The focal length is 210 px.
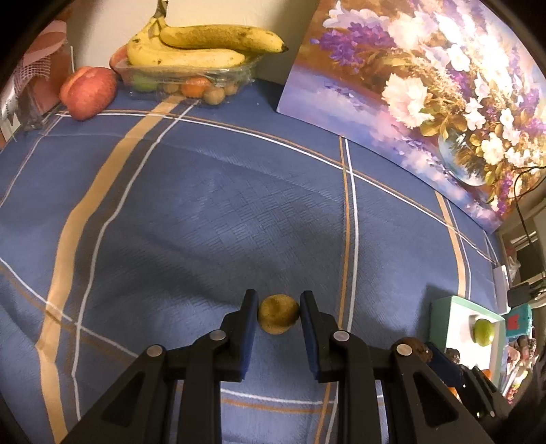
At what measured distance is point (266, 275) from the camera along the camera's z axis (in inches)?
5.87

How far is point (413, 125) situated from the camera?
20.9 cm

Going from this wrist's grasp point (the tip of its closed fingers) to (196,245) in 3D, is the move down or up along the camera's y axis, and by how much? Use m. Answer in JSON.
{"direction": "up", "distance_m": 0.031}

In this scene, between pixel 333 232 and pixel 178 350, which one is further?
pixel 333 232

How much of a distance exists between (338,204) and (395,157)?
0.519ft

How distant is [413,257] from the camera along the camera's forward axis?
0.197m

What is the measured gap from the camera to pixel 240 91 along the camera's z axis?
234 millimetres

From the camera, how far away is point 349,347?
6.6 centimetres

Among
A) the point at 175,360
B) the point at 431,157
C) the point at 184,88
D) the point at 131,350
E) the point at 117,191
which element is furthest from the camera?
the point at 431,157

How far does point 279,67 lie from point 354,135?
0.541 feet

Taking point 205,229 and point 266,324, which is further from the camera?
point 205,229

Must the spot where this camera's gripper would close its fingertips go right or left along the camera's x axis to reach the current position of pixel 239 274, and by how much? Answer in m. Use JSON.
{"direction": "left", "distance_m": 0.026}

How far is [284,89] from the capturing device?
0.674 feet

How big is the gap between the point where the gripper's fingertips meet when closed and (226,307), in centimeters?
3.5

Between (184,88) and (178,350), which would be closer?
(178,350)

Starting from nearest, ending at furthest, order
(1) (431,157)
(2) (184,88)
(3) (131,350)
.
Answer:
(3) (131,350) → (2) (184,88) → (1) (431,157)

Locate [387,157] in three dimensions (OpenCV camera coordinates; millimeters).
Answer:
(163, -121, 258)

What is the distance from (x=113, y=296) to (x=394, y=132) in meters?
0.353

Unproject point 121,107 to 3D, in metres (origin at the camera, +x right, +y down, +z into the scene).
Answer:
(-0.200, -0.172, 0.175)

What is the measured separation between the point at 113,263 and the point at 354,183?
239 millimetres

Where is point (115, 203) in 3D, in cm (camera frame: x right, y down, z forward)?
(-13.2, -3.0, 13.3)

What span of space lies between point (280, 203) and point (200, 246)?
7.4cm

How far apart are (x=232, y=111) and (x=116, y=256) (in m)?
0.197

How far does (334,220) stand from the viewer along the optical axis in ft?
0.603

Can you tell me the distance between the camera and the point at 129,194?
0.458 ft

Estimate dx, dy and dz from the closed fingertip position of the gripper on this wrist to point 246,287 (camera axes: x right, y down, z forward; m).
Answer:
(-0.020, -0.002, 0.011)

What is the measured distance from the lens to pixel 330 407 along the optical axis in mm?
121
